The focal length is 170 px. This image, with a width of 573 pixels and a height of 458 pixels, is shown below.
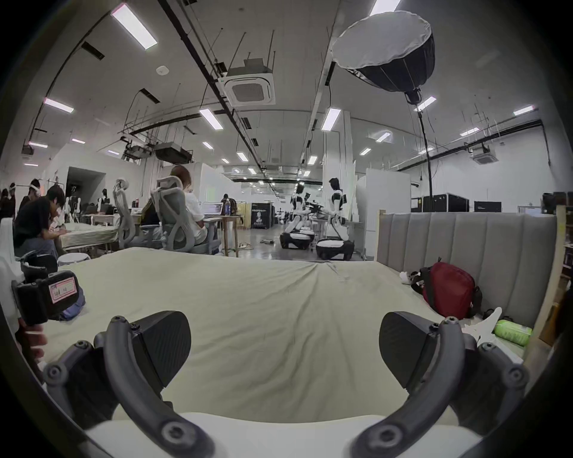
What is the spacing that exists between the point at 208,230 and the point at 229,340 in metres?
1.344

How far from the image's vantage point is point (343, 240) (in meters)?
3.076

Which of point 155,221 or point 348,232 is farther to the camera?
point 348,232

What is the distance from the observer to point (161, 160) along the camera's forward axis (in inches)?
232.42

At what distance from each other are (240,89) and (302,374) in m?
3.868

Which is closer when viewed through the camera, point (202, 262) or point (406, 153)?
point (202, 262)

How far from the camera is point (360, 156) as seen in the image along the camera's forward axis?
258.10 inches

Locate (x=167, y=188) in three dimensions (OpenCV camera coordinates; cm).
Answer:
(-96.9, -33.7, 114.4)

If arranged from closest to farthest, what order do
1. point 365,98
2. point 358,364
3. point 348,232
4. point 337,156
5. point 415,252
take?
point 358,364
point 415,252
point 348,232
point 365,98
point 337,156

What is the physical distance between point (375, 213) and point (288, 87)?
4584 millimetres

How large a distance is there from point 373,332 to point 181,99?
715.9cm

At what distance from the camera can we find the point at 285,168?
7.943 meters

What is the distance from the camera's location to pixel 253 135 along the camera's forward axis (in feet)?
22.633

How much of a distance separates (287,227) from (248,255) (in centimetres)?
123.4

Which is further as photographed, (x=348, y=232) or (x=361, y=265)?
(x=348, y=232)

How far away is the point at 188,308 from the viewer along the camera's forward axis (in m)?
0.432

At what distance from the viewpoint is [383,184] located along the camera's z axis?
2.838 meters

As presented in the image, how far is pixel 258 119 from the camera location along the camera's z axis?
19.573 ft

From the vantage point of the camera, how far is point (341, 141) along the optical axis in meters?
5.653

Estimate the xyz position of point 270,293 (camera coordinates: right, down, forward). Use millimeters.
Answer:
(-61, 242, 611)

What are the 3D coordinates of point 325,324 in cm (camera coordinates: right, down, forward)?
(10.8, 26.7, 41.9)

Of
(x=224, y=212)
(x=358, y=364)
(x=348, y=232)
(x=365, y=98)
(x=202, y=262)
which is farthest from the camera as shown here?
(x=365, y=98)

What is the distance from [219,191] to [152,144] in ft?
13.024
